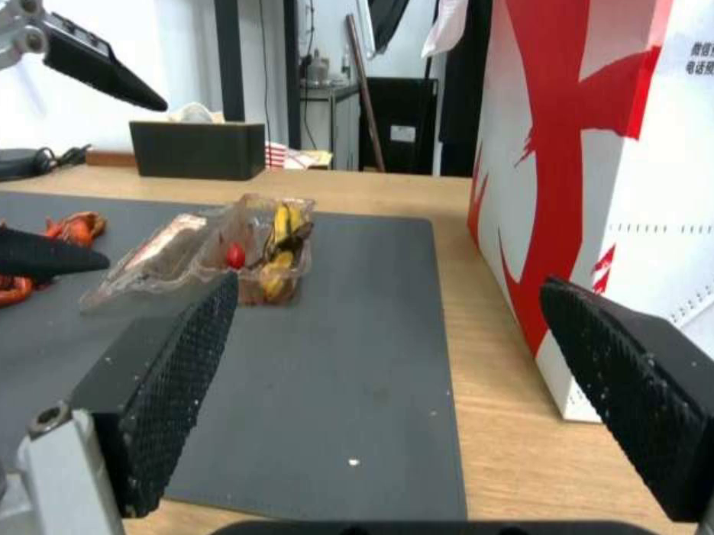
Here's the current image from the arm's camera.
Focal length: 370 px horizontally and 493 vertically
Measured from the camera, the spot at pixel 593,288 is 7.8 in away.
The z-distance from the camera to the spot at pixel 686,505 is 2.9 in.
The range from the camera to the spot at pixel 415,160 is 102.5 in.
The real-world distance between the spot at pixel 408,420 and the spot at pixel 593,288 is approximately 4.7 in.
